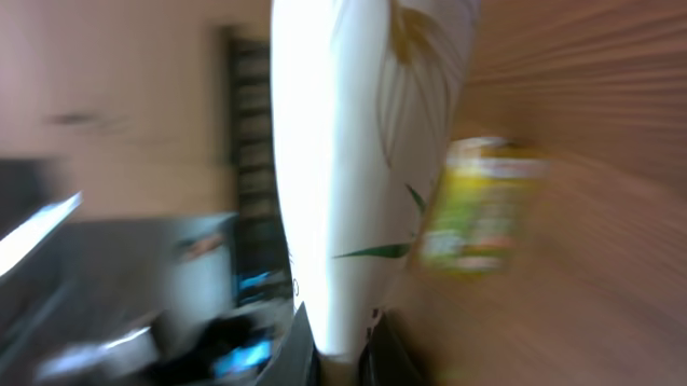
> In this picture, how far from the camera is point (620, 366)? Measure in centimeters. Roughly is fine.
24
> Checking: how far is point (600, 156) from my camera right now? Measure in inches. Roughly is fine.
10
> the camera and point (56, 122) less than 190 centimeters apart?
yes
